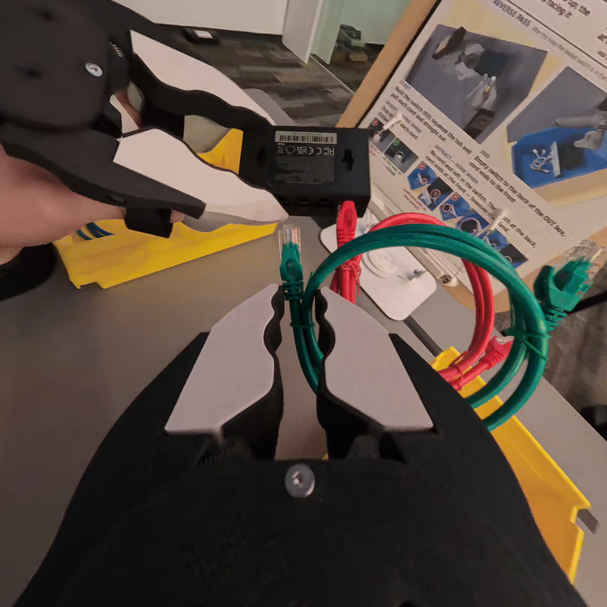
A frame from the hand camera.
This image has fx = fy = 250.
As far as I can tell, the green plug at x=289, y=243 is 0.135 m from the camera.
The red plug at x=346, y=213 has a depth from the camera of 0.156 m.
Looking through the camera, pixel x=597, y=413 is about 1.380 m away.
Looking through the camera, pixel x=381, y=425 is about 0.064 m away.
Measured from the camera, pixel x=44, y=35 is 0.102 m away.
